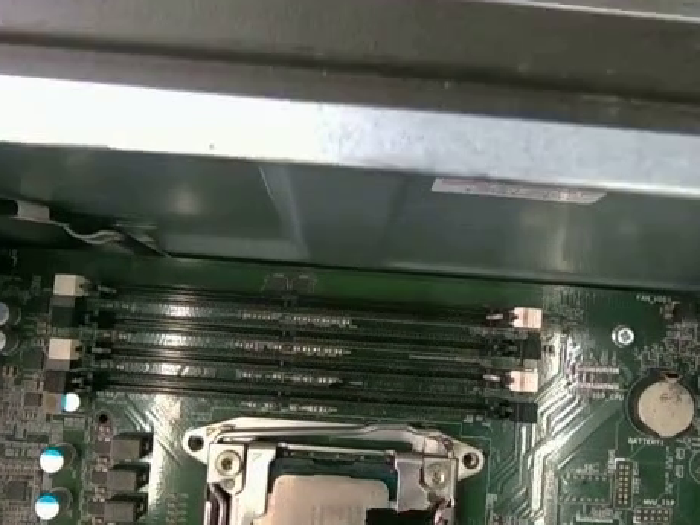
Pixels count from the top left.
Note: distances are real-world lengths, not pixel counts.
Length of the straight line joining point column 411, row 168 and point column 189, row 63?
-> 1.0 in.
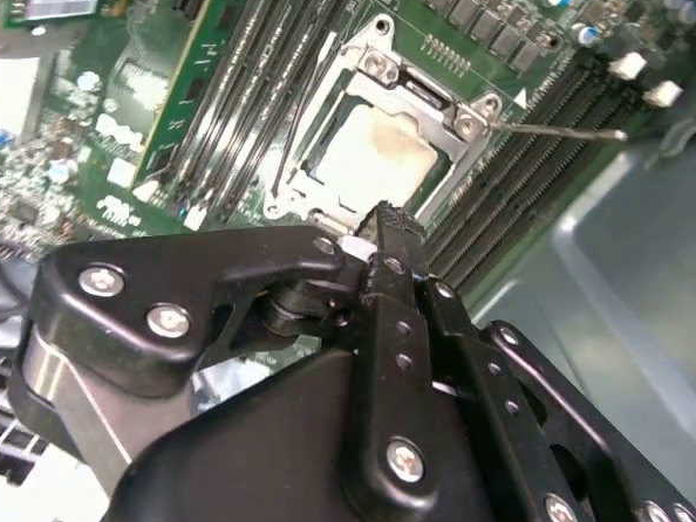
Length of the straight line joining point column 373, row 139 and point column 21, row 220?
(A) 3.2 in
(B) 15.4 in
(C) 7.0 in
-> C
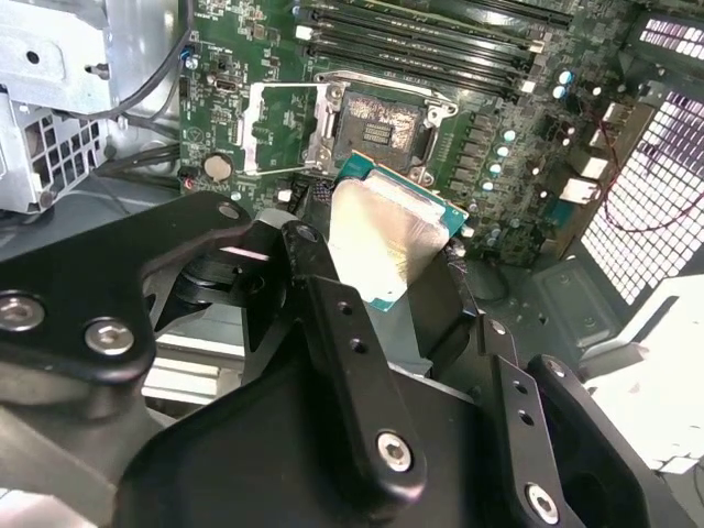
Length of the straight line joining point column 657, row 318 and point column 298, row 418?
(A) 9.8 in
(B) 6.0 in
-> A
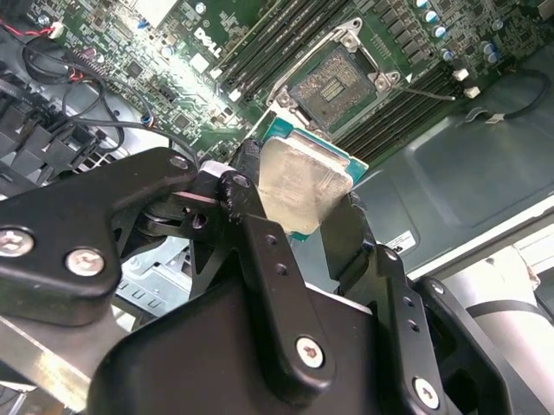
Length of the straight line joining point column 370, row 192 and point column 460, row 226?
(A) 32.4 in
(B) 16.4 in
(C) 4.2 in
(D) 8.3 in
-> C
